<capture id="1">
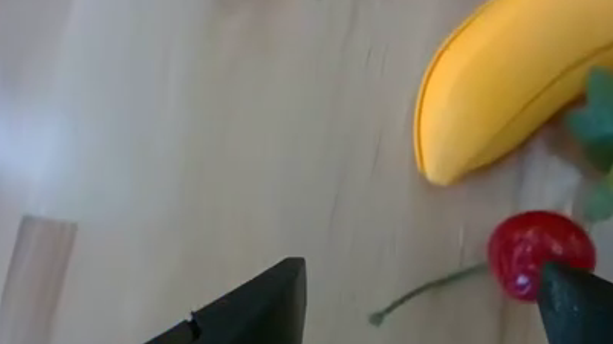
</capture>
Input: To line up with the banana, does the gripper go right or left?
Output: right
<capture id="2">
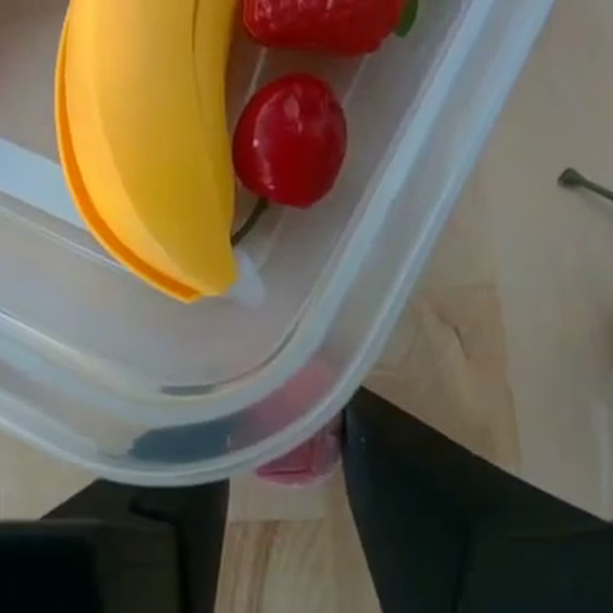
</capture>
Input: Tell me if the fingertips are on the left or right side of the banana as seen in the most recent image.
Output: right
